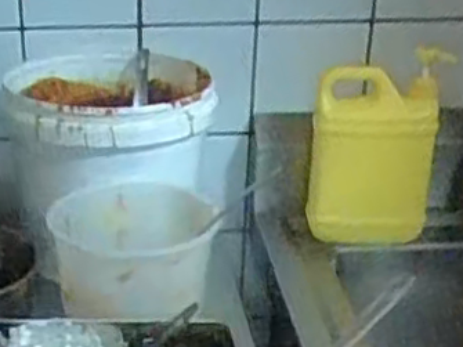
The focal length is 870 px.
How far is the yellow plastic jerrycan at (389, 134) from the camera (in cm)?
106.5
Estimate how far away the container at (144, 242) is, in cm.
89.5
